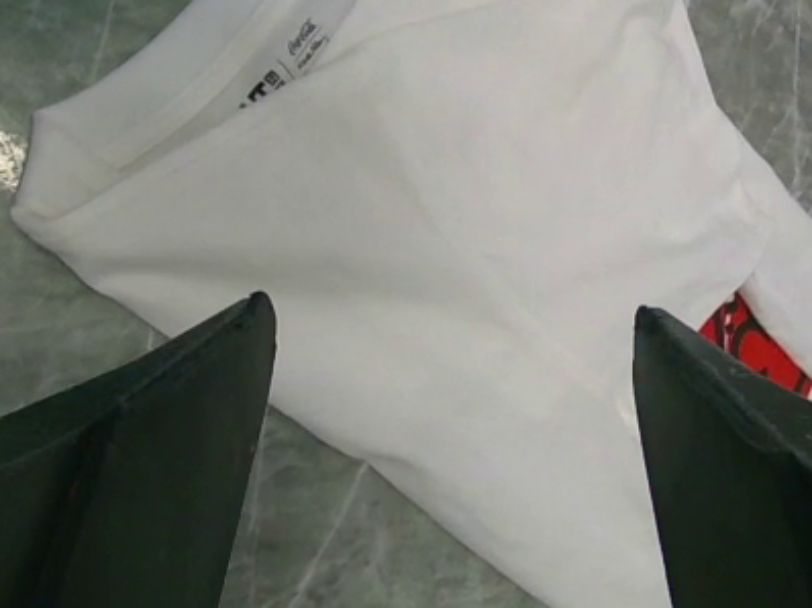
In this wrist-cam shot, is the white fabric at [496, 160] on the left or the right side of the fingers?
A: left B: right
B
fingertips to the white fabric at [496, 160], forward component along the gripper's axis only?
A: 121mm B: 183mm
B
